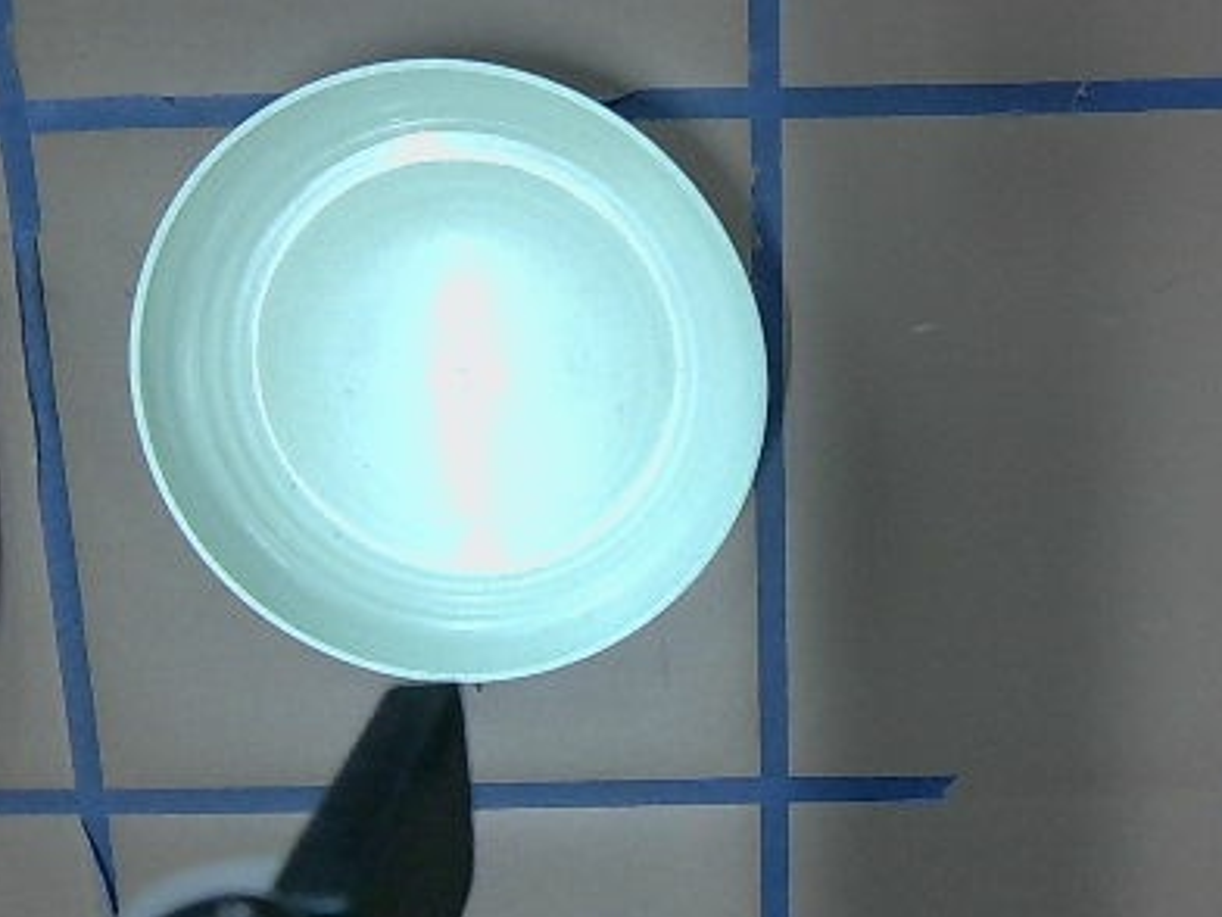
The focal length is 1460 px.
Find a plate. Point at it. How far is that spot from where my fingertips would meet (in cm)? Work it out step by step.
Where the fingertips would meet: at (903, 717), depth ~ 15.9 cm
Plate: at (450, 350), depth ~ 47.0 cm
Ahead = object depth - fingertip depth = 47.0 - 15.9 = 31.1 cm
Right of the fingertips ~ -12.4 cm
Down from the fingertips ~ -4.2 cm
Distance = sqrt(ahead**2 + right**2 + down**2) = sqrt(31.1**2 + (-12.4)**2 + (-4.2)**2) = 33.7 cm
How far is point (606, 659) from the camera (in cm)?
49.8
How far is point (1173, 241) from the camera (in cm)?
47.0
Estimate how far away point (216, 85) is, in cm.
45.7
